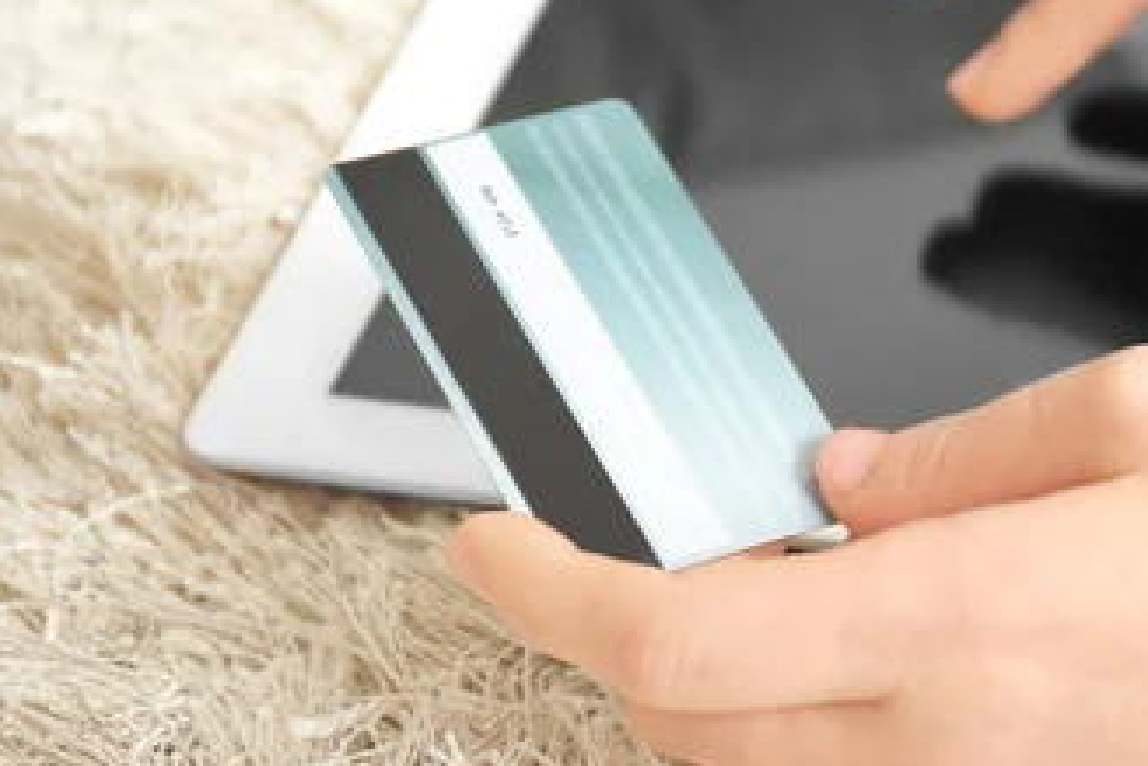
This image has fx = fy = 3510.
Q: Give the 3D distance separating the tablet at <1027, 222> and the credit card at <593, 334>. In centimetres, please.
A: roughly 8.3 cm
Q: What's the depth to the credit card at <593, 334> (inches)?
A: roughly 19.9 in
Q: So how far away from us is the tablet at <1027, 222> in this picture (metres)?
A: roughly 0.557 m
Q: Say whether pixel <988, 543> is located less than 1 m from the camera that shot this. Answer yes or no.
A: yes
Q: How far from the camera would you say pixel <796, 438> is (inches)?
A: roughly 19.7 in
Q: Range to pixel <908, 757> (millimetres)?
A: roughly 462 mm
